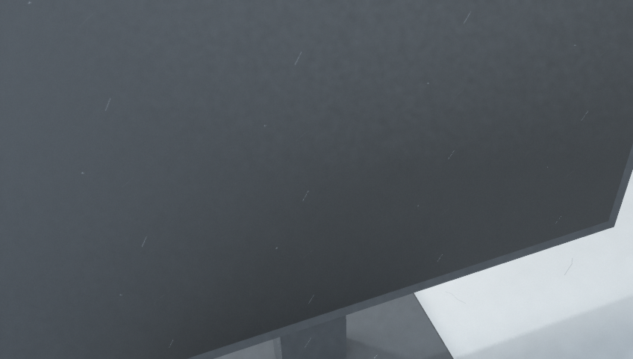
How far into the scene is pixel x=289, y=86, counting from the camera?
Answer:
Maybe 44.4 centimeters.
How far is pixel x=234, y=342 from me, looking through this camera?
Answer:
The camera is 57.5 centimeters from pixel x=234, y=342.
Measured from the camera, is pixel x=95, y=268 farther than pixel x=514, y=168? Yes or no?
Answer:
No
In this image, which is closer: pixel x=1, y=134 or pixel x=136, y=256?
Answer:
Pixel x=1, y=134.
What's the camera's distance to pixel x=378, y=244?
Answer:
Close to 56.4 centimeters.
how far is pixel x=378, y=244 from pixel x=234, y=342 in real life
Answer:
About 12.8 centimeters.
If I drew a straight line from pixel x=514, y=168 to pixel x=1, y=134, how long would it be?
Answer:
Looks like 34.4 centimeters.
